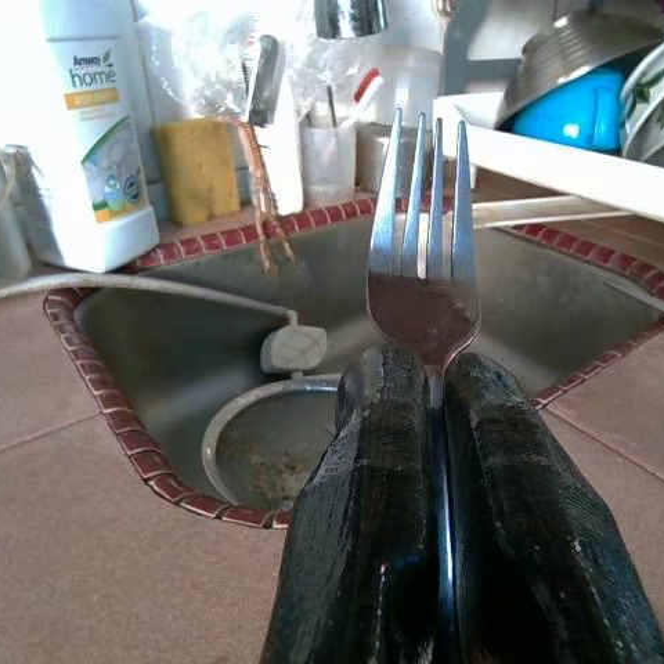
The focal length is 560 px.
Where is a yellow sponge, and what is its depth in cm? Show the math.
Pixel: (195, 151)
Opposite edges: (188, 120), (207, 218)
Size in the image = sqrt((207 - 188)^2 + (218 - 120)^2) = 100 px
Real size: about 8.9 cm
Depth = focal length * real size / size in the image = 560 * 8.9 / 100 = 49.8 cm
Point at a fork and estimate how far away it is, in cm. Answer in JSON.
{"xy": [423, 303], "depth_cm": 11.5}
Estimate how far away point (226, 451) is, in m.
0.431
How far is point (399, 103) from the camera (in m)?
0.599
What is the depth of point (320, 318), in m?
0.606
